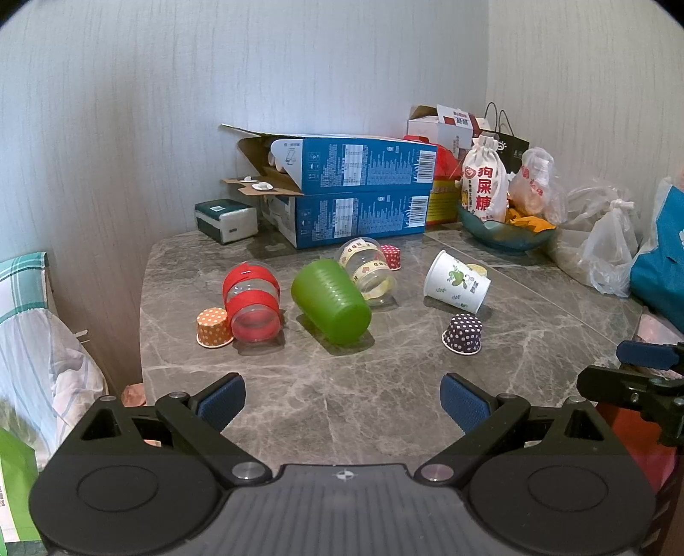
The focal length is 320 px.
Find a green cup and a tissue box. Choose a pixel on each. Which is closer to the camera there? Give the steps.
Green cup: at (324, 290), depth ≈ 33.0 cm
Tissue box: at (226, 220), depth ≈ 55.7 cm
Depths: 33.0 < 55.7
Answer: green cup
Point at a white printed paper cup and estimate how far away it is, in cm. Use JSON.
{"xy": [452, 282], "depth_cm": 38.4}
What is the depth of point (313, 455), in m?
0.23
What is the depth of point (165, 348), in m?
0.32
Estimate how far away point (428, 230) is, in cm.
68.5
